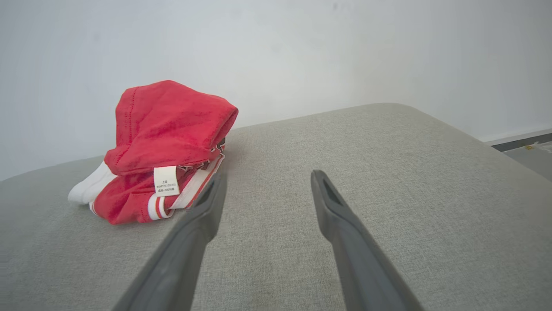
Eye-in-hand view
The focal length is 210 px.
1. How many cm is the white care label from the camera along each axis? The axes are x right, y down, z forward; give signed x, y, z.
(-12.2, 1.1, 22.9)
